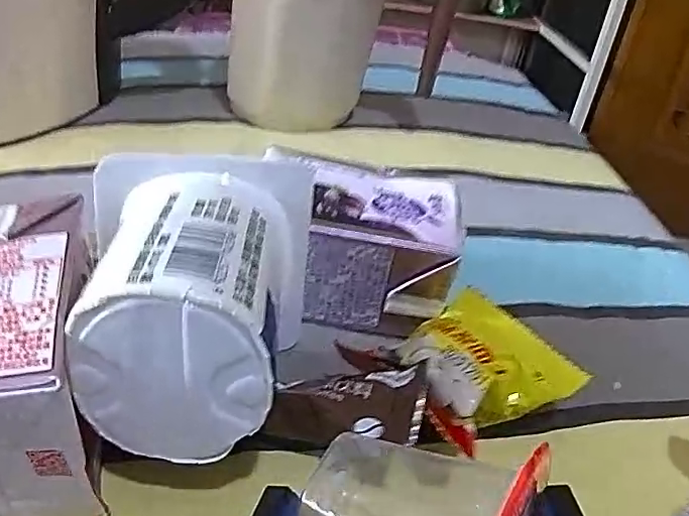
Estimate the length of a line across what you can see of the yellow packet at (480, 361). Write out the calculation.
Real span ≈ 4.1 cm
Opposite edges: (427, 321), (539, 407)
Span in pixels = √((539 - 427)² + (407 - 321)²) = 141 px
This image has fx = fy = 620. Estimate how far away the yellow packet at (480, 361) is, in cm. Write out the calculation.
Depth = focal length × real span / span in pixels = 620 × 4.1 / 141 = 18.0 cm
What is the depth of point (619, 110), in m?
1.182
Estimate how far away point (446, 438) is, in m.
0.154
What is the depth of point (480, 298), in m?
0.206
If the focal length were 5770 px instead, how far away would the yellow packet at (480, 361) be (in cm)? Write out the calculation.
Depth = focal length × real span / span in pixels = 5770 × 4.1 / 141 = 167.8 cm
